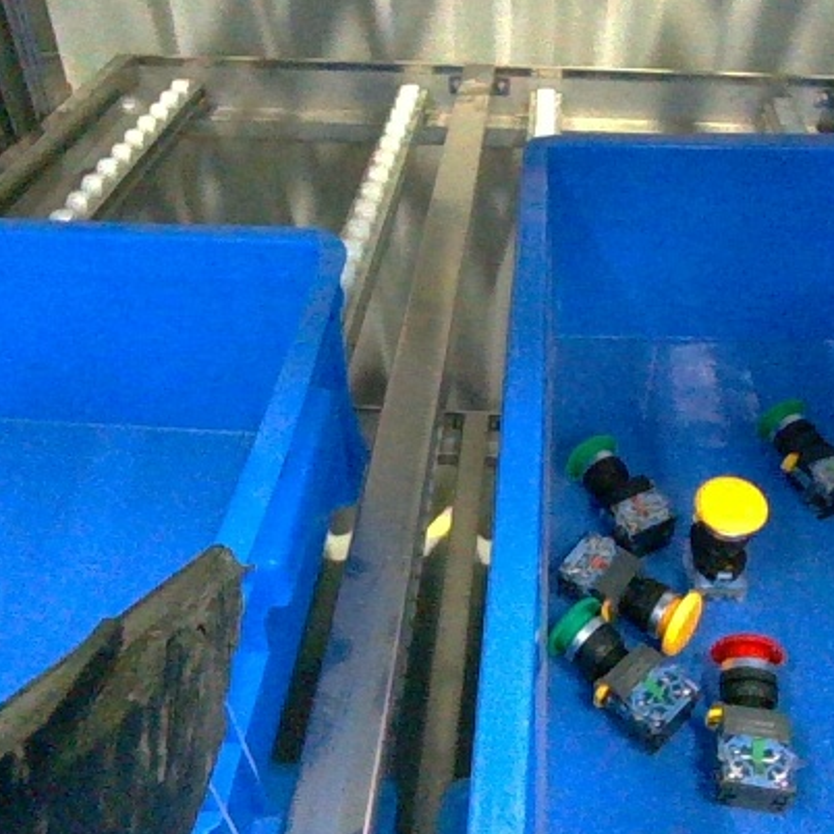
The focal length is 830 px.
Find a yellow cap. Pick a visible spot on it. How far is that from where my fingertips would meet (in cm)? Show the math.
Where the fingertips would meet: at (571, 567), depth ~ 10.2 cm
Yellow cap: at (729, 505), depth ~ 47.5 cm
Forward = object depth - fingertip depth = 47.5 - 10.2 = 37.3 cm
Right of the fingertips ~ 12.3 cm
Down from the fingertips ~ 4.3 cm
Total distance = sqrt(forward**2 + right**2 + down**2) = sqrt(37.3**2 + 12.3**2 + 4.3**2) = 39.5 cm
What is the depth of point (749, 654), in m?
0.44
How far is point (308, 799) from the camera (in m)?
0.34
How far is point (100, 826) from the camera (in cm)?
7.1
